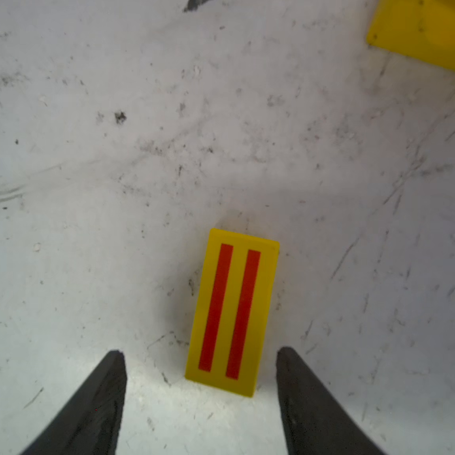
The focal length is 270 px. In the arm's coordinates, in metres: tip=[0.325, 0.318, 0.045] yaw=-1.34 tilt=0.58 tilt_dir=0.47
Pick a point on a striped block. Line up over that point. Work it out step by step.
Striped block: at (240, 258)
Where the gripper would land: (200, 347)
Error right in the picture ≈ 0.017 m
Error up in the picture ≈ 0.033 m
Picture right, in the arm's axes = (cos(yaw), sin(yaw)) = (cos(-1.34), sin(-1.34)) = (0.229, -0.973)
Picture up, in the arm's axes = (-sin(yaw), cos(yaw)) = (0.973, 0.229)
Move = error right × picture right + error up × picture up = 0.017 × (0.229, -0.973) + 0.033 × (0.973, 0.229) = (0.036, -0.009) m
Target = tip + move = (0.325, 0.318) + (0.036, -0.009) = (0.361, 0.309) m
Distance to move = √(0.036² + (-0.009)²) = 0.037 m
Lined up to begin with (within 0.02 m)? 0.037 ≥ 0.02, so no
